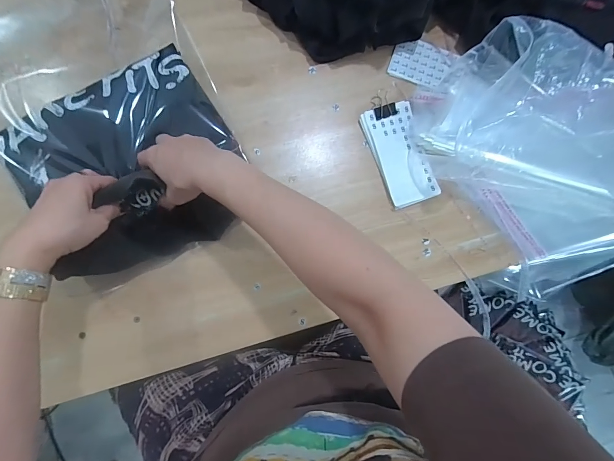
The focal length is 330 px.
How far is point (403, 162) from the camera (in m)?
0.454
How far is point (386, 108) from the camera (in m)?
0.452
